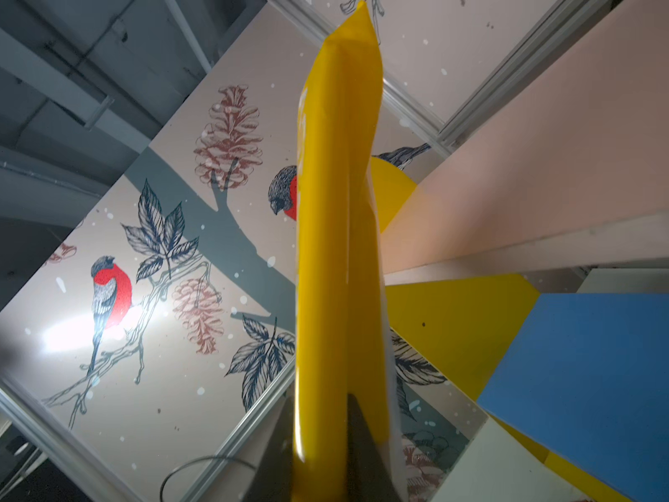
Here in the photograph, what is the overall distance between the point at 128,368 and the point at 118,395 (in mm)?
58

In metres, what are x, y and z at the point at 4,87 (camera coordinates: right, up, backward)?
(-2.362, 1.090, -1.863)

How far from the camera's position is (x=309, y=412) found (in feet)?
0.223

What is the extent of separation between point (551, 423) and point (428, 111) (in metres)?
0.572

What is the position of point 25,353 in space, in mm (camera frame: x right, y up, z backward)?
(-694, -214, -593)

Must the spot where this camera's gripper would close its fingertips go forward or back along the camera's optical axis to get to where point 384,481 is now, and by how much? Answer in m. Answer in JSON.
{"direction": "back", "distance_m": 0.033}

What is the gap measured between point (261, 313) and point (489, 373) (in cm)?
45.4

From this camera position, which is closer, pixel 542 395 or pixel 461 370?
pixel 542 395

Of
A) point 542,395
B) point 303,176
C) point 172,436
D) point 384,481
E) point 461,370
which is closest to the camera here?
point 384,481

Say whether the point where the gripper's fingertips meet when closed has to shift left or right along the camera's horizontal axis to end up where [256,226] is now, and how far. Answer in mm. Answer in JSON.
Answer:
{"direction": "left", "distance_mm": 182}

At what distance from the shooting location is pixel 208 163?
651mm

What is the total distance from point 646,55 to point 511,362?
0.425m

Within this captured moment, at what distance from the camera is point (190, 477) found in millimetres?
606

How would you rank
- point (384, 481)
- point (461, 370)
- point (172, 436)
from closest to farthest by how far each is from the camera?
point (384, 481), point (461, 370), point (172, 436)

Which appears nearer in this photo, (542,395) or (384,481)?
(384,481)

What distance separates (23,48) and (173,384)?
6.654ft

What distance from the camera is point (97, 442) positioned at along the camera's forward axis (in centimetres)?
59.8

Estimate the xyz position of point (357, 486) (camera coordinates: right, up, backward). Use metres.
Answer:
(0.005, -0.048, -0.063)

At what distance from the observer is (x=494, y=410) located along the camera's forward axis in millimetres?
409

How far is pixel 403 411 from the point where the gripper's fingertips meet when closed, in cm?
64.6

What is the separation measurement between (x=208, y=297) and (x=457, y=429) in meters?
0.632

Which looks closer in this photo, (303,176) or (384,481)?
(384,481)

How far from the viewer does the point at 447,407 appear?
65.8 cm

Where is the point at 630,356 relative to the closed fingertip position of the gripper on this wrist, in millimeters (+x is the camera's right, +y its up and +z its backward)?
(316, -54, -221)

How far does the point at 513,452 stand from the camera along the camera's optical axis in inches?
19.91

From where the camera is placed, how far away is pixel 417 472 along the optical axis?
644 millimetres

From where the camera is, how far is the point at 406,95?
0.649 metres
